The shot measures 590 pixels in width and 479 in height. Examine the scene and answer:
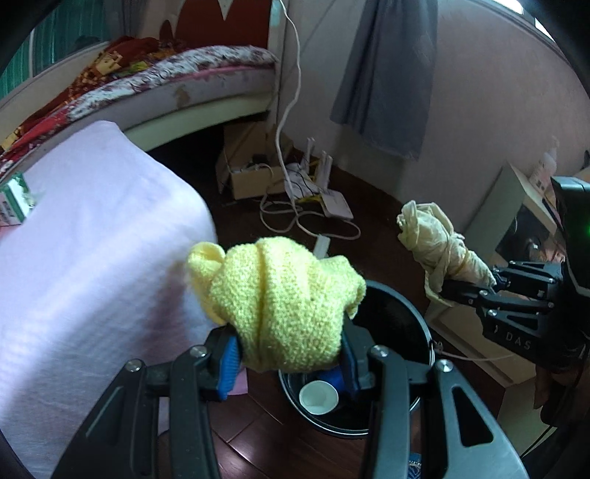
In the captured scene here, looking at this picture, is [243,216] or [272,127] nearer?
[243,216]

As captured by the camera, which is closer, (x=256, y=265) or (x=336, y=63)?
(x=256, y=265)

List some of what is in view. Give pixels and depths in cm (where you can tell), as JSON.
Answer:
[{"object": "cream rag", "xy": [439, 243], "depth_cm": 13.6}, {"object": "bunched cloth", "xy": [284, 299], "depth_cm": 9.0}, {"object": "white cup", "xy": [318, 397]}, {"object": "black bin", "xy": [393, 322], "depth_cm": 35.3}]

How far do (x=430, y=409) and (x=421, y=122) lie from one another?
63.2cm

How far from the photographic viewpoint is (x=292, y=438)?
13.40 inches

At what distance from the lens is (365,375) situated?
0.211 feet

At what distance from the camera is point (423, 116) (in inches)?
18.21

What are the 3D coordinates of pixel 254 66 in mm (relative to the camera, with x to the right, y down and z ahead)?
(-148, -675, 681)

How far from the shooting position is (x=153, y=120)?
20.68 inches

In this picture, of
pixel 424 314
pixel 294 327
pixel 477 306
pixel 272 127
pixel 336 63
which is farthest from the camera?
pixel 272 127

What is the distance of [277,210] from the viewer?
0.81 m

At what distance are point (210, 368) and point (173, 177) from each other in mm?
147

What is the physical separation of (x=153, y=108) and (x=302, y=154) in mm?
678

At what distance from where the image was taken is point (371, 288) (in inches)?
13.55

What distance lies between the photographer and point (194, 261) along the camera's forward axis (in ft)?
0.37

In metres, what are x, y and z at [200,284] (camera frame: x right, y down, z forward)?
(-0.048, 0.023, 0.107)

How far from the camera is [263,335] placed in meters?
0.09

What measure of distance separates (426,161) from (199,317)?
79.8 cm
